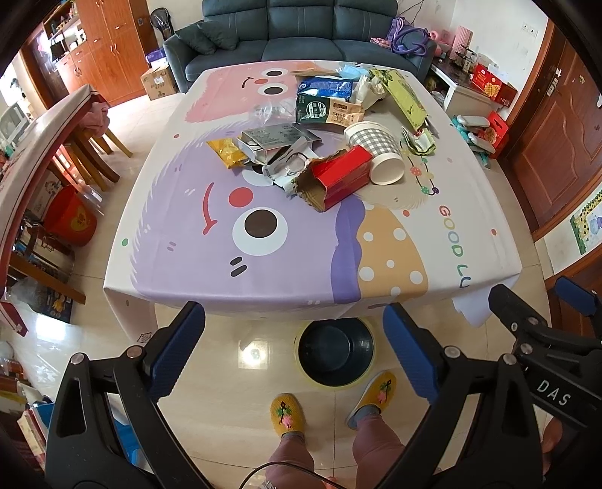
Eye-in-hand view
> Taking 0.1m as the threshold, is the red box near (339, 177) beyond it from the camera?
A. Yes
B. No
A.
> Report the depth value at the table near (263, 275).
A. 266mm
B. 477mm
A.
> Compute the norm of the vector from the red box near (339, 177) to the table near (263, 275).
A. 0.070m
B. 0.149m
B.
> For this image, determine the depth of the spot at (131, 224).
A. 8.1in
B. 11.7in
B.
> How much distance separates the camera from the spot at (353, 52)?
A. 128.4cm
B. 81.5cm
A.
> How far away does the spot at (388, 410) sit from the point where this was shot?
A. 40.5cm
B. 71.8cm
B.
